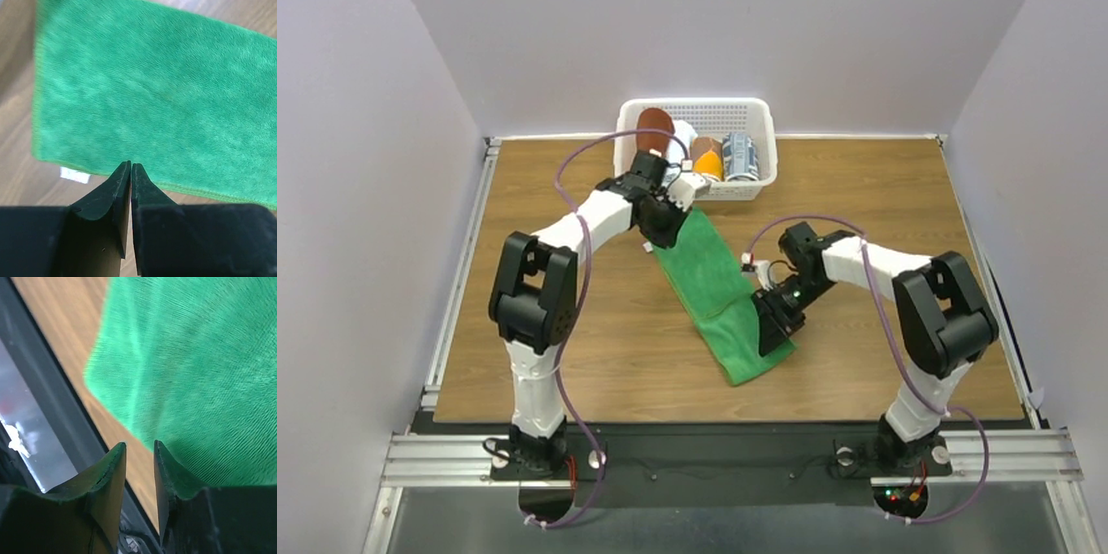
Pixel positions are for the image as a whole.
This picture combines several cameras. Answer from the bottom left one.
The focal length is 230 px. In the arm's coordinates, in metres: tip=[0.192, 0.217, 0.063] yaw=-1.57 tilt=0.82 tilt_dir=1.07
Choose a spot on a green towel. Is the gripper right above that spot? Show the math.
Green towel: at (221, 363)
Where the gripper would land: (166, 429)
Error right in the image: about 0.033 m
Error up in the image: about 0.054 m
Image right, in the arm's axes = (cos(yaw), sin(yaw)) = (cos(-1.57), sin(-1.57)) = (0.001, -1.000)
Image up, in the arm's axes = (-sin(yaw), cos(yaw)) = (1.000, 0.001)
Move = error right * image right + error up * image up = 0.033 * (0.001, -1.000) + 0.054 * (1.000, 0.001) = (0.054, -0.033) m
New position = tip + move = (0.192, 0.217) + (0.054, -0.033) = (0.246, 0.184) m
Length of the move = sqrt(0.054^2 + (-0.033)^2) = 0.063 m
Lined up (within 0.02 m)? 0.063 >= 0.02, so no
